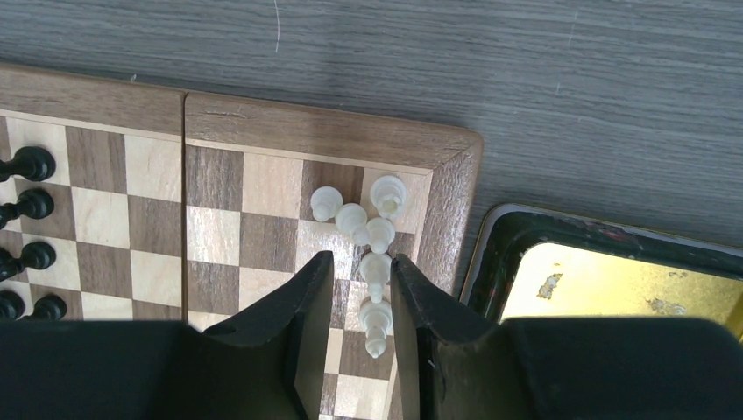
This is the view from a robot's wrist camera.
What's the minimum gripper opening that fits around the white pawn at (x=326, y=200) (inches)? -> The breadth of the white pawn at (x=326, y=200) is about 0.6 inches.
Where along the depth axis is the white pawn at (x=326, y=200), counting from the camera (inches)? -> In this image, the depth of the white pawn at (x=326, y=200) is roughly 7.2 inches.
